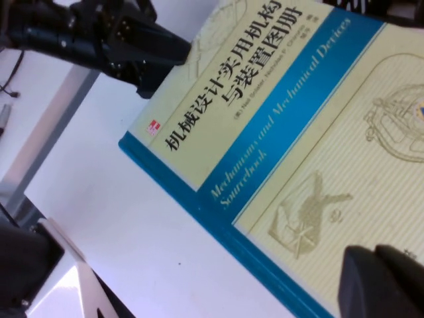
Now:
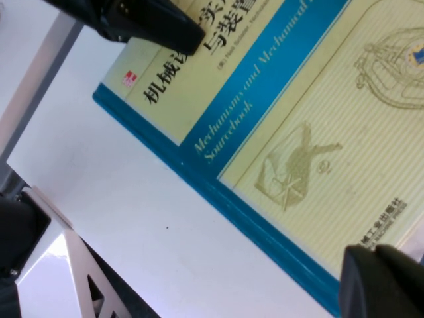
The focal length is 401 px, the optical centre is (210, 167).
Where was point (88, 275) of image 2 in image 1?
[98, 308]
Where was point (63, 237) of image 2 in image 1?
[75, 269]
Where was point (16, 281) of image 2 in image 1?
[26, 312]
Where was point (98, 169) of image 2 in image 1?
[112, 203]
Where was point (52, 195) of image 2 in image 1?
[67, 227]
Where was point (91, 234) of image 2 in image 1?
[103, 268]
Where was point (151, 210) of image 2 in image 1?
[162, 245]
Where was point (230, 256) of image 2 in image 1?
[239, 294]
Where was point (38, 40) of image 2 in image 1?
[61, 78]
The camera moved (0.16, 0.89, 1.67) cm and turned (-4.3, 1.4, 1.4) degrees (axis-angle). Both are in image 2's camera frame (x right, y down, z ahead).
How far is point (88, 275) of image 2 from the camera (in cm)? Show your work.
In image 1: (98, 308)
Lens distortion: small
Corrected for the turn = (98, 308) rotated by (4.3, -1.4, -1.4) degrees = (93, 279)
Shift in x = 93 − 88 = 5 px, too small to triangulate
Estimated depth ≈ 55.9 cm
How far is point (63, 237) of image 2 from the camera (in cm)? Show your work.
In image 1: (75, 269)
Lens distortion: small
Corrected for the turn = (75, 269) rotated by (4.3, -1.4, -1.4) degrees = (68, 242)
Shift in x = 68 − 63 = 5 px, too small to triangulate
Estimated depth ≈ 51.9 cm
